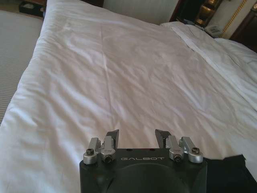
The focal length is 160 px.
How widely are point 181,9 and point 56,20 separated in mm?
3159

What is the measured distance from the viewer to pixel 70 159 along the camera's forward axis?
37.8cm

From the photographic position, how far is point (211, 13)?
223.5cm

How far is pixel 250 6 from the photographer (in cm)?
188.0

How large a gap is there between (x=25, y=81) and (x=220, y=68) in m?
1.138

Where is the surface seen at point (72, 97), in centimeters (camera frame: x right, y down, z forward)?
(-18.8, -0.3, 52.6)

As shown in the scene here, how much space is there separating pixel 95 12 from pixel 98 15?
0.054m

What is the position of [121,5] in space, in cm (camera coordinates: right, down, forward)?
(-15.0, -183.0, 310.1)

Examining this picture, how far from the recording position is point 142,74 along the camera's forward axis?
0.768m

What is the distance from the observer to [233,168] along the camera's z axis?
19.59 inches

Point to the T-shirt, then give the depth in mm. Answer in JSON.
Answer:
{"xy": [229, 173], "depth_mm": 479}

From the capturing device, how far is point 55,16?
0.975 m

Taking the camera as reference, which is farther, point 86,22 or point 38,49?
point 86,22

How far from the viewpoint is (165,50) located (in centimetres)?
107.0

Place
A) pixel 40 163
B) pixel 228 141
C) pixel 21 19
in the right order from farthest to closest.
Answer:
pixel 21 19, pixel 228 141, pixel 40 163

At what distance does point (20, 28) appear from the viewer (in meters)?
1.062

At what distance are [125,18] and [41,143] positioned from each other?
4.101ft

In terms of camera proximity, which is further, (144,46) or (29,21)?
(29,21)
